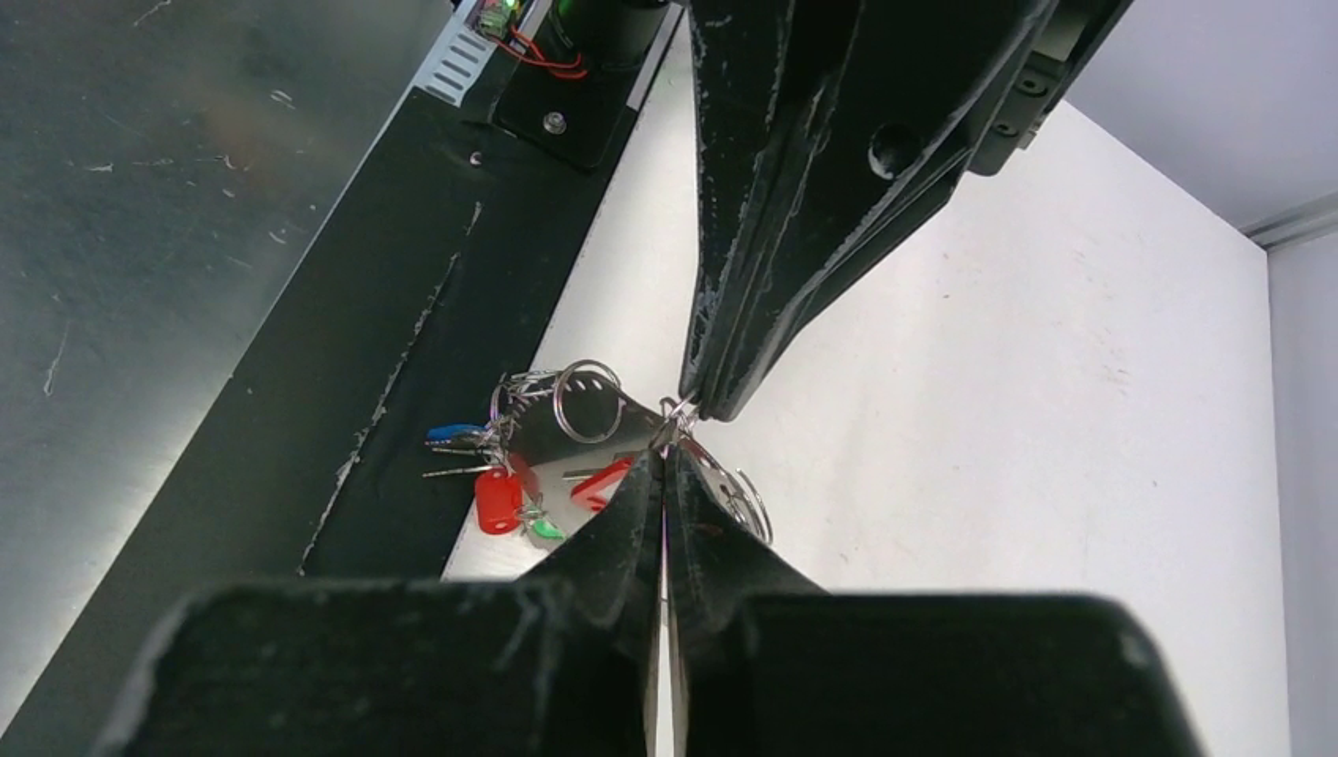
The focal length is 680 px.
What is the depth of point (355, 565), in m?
0.336
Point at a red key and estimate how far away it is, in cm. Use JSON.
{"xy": [499, 497], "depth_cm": 36.0}
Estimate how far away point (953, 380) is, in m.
0.521
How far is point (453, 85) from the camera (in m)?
0.414
